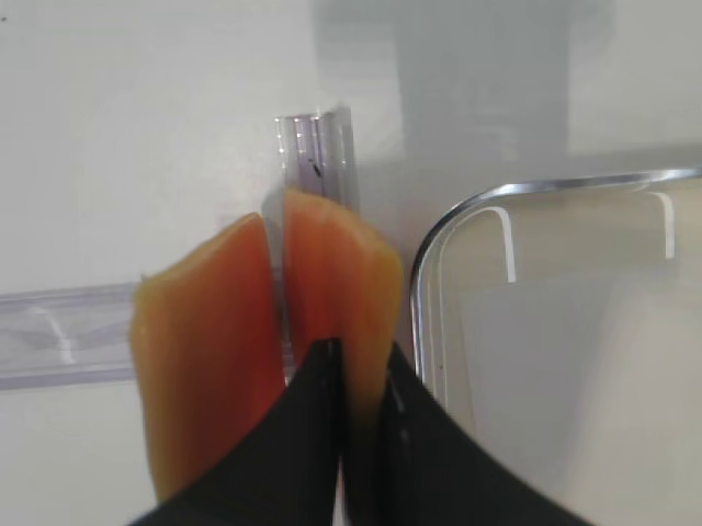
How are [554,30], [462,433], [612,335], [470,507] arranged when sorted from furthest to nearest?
[612,335] → [554,30] → [462,433] → [470,507]

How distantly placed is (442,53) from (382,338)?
104mm

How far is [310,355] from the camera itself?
10.8cm

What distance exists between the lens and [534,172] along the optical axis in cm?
16.9

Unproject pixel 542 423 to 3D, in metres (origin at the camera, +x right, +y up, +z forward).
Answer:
(0.068, -0.066, 0.194)

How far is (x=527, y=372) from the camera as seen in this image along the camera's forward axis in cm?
18.9

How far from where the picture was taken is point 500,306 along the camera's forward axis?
0.601ft

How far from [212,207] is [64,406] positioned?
94 millimetres

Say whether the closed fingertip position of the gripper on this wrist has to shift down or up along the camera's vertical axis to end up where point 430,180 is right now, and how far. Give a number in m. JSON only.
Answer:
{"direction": "up", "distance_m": 0.047}

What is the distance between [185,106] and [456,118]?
0.273ft

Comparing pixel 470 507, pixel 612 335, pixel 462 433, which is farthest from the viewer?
pixel 612 335

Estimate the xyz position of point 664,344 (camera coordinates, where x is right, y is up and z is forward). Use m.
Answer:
(0.107, -0.036, 0.185)

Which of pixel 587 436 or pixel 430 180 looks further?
pixel 587 436

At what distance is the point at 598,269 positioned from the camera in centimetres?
17.9

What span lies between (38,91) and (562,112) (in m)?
0.160

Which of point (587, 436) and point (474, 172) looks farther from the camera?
point (587, 436)

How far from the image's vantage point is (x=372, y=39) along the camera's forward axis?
0.160m

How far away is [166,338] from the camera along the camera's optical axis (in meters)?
0.086

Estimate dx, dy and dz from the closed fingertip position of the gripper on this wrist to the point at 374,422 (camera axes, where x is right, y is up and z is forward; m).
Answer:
(0.003, -0.004, -0.028)

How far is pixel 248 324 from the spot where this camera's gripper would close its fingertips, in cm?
3.0

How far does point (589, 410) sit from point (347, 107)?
0.444 ft

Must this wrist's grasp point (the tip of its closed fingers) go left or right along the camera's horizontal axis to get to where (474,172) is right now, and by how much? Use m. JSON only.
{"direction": "right", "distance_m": 0.037}

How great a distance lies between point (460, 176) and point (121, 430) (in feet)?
0.495

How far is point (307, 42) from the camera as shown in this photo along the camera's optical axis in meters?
0.160

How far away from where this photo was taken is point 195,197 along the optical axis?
17.3 centimetres

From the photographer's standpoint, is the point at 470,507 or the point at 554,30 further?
the point at 554,30

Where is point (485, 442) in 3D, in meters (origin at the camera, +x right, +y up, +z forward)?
(0.048, -0.074, 0.197)
